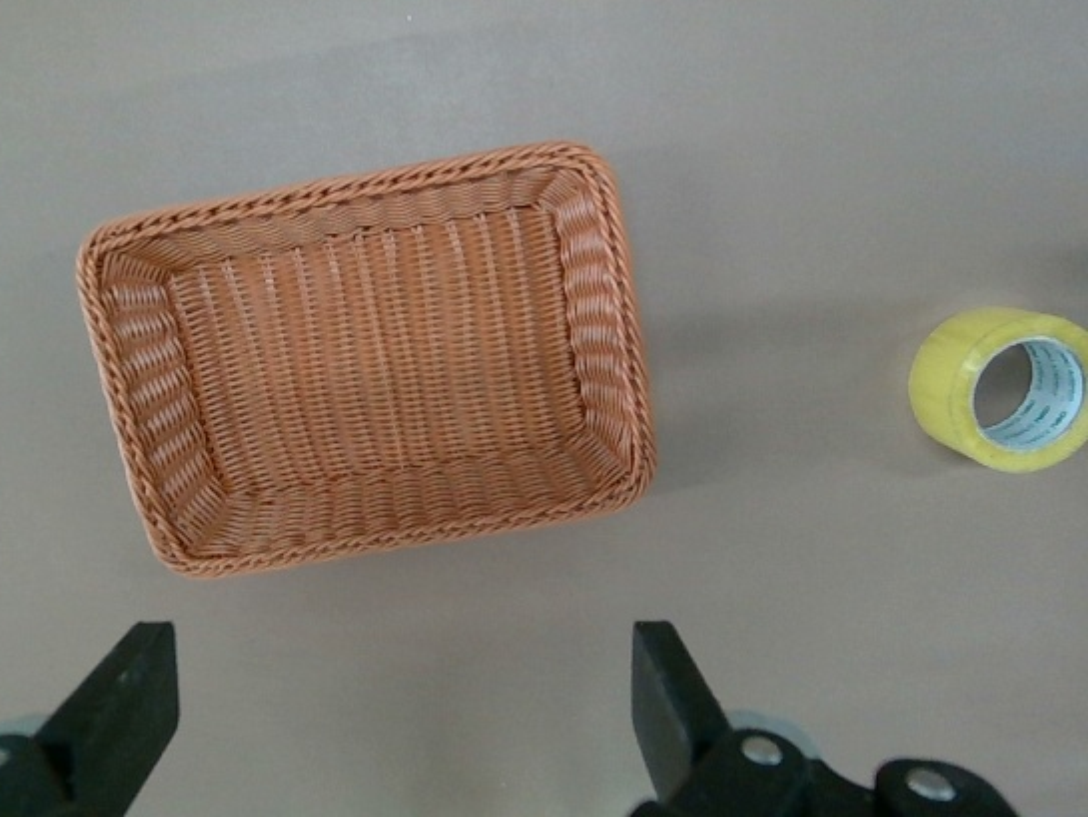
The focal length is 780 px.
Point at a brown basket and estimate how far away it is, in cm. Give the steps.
Pixel: (370, 358)
Opposite edges: (109, 405), (637, 317)
Size in pixels = sqrt((637 - 109)**2 + (405 - 317)**2) = 535 px
Physical size ~ 34.1 cm
Distance = focal length * physical size / size in pixels = 780 * 34.1 / 535 = 49.7 cm
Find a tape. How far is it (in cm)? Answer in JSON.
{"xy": [1003, 386], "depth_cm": 56.4}
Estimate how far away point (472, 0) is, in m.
0.52
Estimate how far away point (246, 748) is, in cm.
60.2
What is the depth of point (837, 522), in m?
0.58
